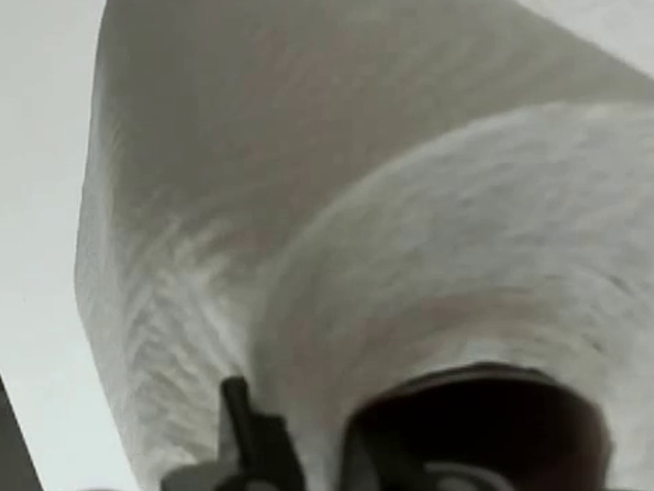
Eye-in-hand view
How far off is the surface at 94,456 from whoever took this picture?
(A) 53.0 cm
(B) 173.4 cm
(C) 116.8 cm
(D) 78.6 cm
(D)
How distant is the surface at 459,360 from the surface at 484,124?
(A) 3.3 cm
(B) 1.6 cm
(A)
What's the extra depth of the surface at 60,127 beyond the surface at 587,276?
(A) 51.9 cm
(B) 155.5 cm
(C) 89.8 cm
(A)
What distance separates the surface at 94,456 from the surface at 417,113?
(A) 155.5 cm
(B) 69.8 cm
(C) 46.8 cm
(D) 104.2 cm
(B)
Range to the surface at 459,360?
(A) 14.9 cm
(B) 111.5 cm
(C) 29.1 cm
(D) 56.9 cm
(A)
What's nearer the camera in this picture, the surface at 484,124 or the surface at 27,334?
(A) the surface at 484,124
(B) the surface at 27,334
(A)
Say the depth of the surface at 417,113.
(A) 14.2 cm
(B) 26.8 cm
(A)
